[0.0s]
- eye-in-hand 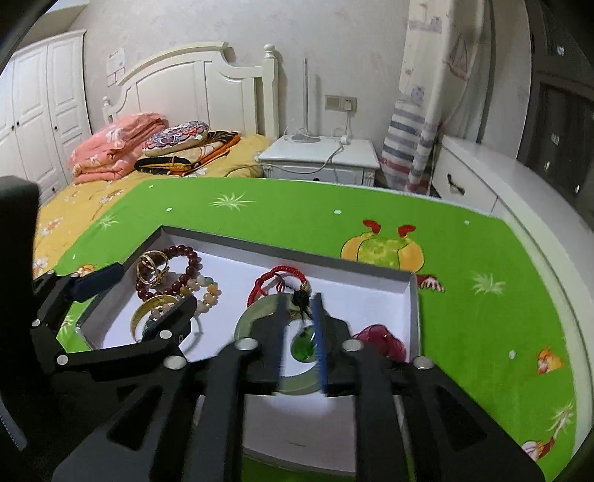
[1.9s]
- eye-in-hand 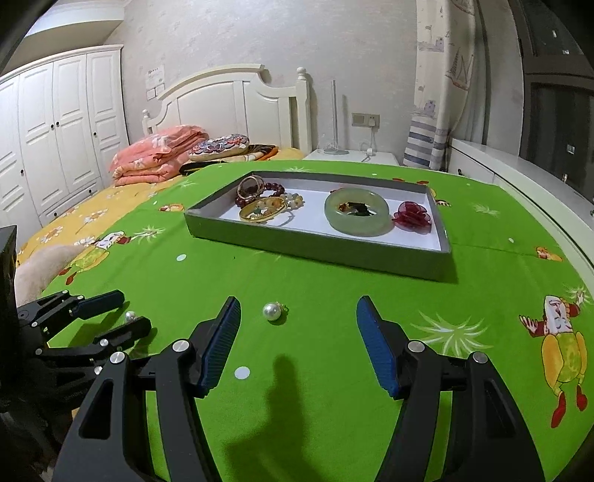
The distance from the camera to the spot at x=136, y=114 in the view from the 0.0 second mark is 41.8 inches.
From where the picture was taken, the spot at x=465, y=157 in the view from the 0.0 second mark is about 18.7 inches away.
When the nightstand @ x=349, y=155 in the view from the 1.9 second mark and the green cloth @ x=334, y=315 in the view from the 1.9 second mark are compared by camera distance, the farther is the nightstand.
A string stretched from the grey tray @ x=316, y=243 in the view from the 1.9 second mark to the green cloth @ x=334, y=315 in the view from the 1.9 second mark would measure 2.7 inches.
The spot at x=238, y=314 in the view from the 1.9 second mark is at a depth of 4.4 inches.
